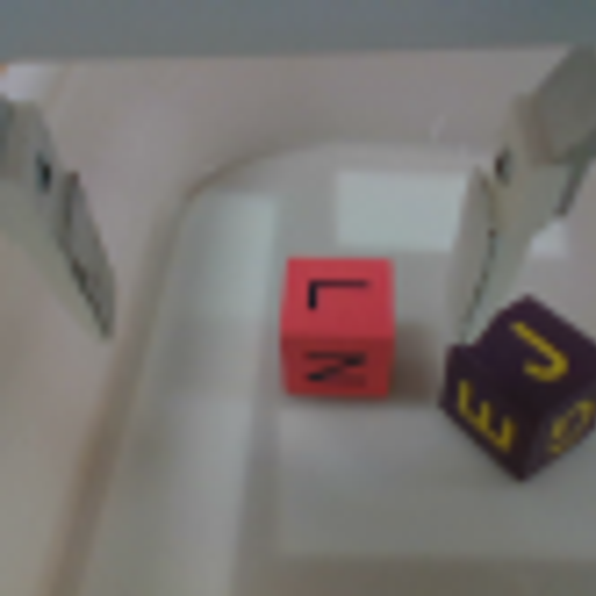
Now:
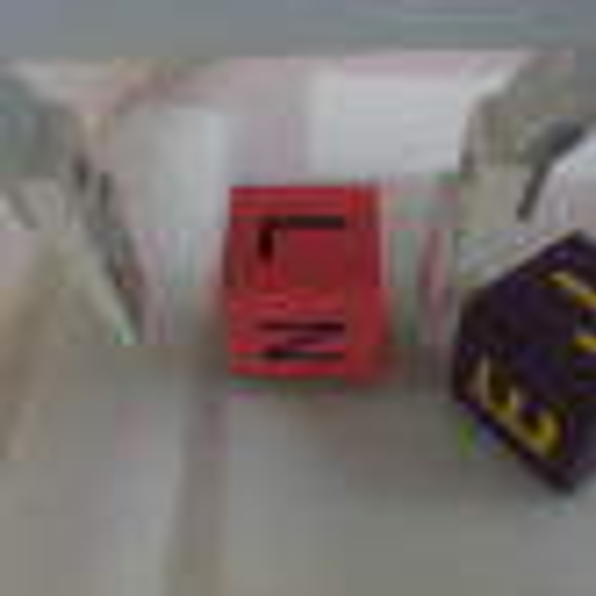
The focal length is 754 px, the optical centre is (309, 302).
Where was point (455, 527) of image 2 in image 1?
[444, 503]
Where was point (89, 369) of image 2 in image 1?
[178, 387]
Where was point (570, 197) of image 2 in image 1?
[535, 269]
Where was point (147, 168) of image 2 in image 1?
[215, 240]
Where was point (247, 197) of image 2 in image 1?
[299, 265]
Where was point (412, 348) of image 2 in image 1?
[415, 377]
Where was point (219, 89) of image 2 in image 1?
[268, 180]
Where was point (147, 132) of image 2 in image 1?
[214, 212]
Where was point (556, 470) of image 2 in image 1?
[514, 461]
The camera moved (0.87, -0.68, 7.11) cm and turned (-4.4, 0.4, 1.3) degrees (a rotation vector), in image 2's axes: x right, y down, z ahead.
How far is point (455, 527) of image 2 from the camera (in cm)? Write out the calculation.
In image 1: (444, 503)
Lens distortion: small
Corrected for the turn = (444, 503) rotated by (4.4, -0.4, -1.3) degrees = (440, 439)
Shift in y = 439 − 527 = -88 px
Pixels from centre = 439 − 302 = 137 px
Depth = (focal length × move down − pixels from centre × move ahead) / shift = (754 × (-0.68) − 137 × 7.11) / (-88) = (-512.72 − 974.07) / (-88) = -1486.79 / (-88) = 16.9 cm
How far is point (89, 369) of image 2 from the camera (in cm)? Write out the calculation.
In image 1: (178, 387)
Lens distortion: small
Corrected for the turn = (178, 387) rotated by (4.4, -0.4, -1.3) degrees = (175, 332)
Shift in x = 175 − 89 = 86 px
Pixels from centre = 175 − 309 = -134 px
Depth = (focal length × move right − pixels from centre × move ahead) / shift = (754 × 0.87 − (-134) × 7.11) / 86 = (655.98 − (-952.74)) / 86 = 1608.72 / 86 = 18.7 cm
